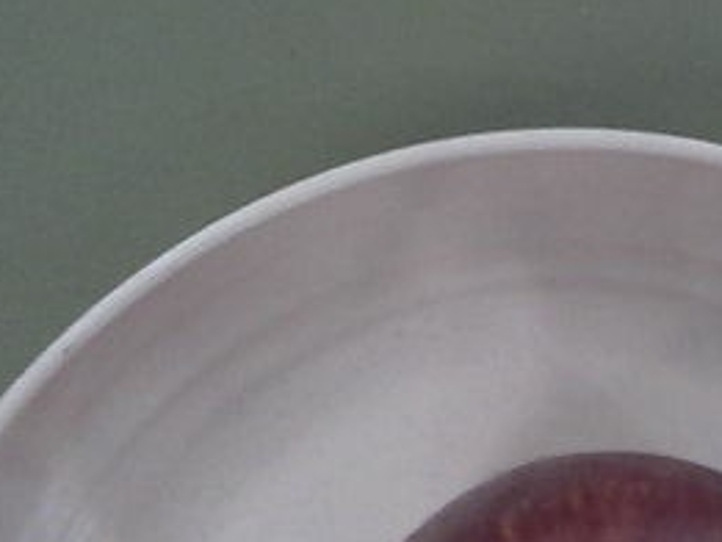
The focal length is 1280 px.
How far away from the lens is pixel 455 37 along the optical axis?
210mm

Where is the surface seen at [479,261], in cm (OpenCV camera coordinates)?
(1.8, -0.1, 19.3)

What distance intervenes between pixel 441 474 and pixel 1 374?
0.071 metres

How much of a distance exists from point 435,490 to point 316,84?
0.222 ft

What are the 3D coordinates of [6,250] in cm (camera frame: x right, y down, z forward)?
(-5.6, -0.4, 21.4)

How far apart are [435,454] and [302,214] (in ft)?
0.146

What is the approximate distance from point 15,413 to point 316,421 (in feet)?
0.143

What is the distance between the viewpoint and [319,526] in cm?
20.1

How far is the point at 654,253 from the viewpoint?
19.0 cm

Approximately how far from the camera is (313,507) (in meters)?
0.201

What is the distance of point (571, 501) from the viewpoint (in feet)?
0.470

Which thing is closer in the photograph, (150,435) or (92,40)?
(150,435)

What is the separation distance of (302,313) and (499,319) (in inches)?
1.18

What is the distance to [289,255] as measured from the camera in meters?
0.186

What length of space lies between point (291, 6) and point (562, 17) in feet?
0.147

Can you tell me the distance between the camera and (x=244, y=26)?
213 millimetres

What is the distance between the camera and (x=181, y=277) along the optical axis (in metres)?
0.183

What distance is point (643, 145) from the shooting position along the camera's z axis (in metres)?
0.178

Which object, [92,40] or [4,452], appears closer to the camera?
[4,452]

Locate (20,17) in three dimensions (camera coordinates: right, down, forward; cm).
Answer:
(-5.6, -4.2, 21.6)
